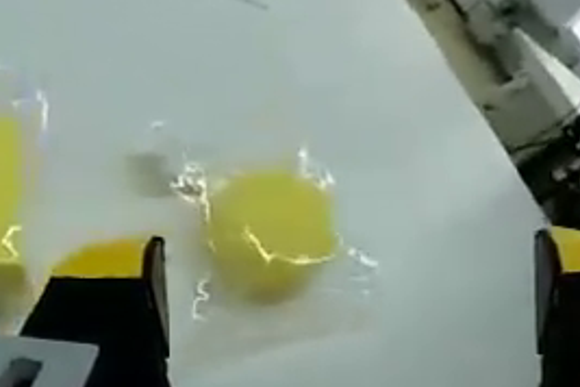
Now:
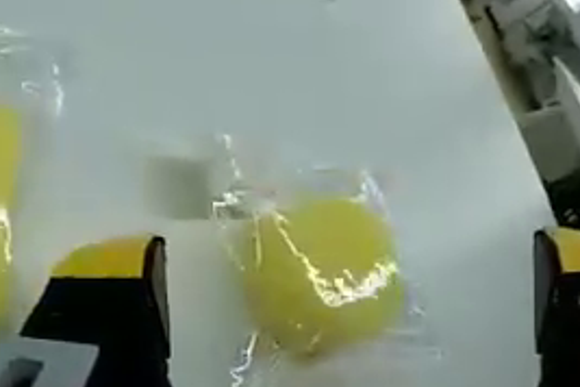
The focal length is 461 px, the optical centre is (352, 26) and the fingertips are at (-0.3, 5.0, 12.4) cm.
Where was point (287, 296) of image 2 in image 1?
[238, 251]
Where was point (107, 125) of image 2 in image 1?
[84, 130]
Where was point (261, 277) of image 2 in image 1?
[214, 237]
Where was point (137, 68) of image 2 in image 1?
[103, 85]
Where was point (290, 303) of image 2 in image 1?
[240, 256]
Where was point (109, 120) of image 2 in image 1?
[86, 127]
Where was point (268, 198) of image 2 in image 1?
[218, 177]
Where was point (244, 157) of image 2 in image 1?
[195, 147]
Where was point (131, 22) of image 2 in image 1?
[92, 50]
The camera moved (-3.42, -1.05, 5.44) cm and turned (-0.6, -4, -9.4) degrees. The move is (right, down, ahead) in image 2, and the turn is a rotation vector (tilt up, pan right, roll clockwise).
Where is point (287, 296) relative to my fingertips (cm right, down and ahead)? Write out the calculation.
Match in image 1: (238, 251)
Lens distortion: too large to triangulate
Depth by eye ~ 17.0 cm
Right of the camera ~ -2.7 cm
Down from the camera ~ 11.5 cm
Offset = (right, down, depth) - fingertips = (-2.7, 11.5, 17.0) - (-0.3, 5.0, 12.4) = (-2.4, 6.5, 4.6) cm
Between the fingers? no
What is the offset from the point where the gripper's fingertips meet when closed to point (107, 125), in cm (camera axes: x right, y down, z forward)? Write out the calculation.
Match in image 1: (84, 130)
Lens distortion: significant, but it mostly cancels in the depth
With the camera's turn undone = (84, 130) rotated by (0.6, 4, 9.4) degrees = (114, 80)
Shift in y = 80 - 125 = -45 px
Pixels from centre = 80 - 26 = 54 px
Depth = (focal length * move down - pixels from centre * move ahead) / shift = (461 * (-1.05) - 54 * 5.44) / (-45) = (-484.05 - 293.76) / (-45) = -777.81 / (-45) = 17.3 cm
Right of the camera ~ -10.4 cm
Down from the camera ~ 4.2 cm
Offset = (right, down, depth) - fingertips = (-10.4, 4.2, 17.3) - (-0.3, 5.0, 12.4) = (-10.1, -0.8, 4.9) cm
Between the fingers? no
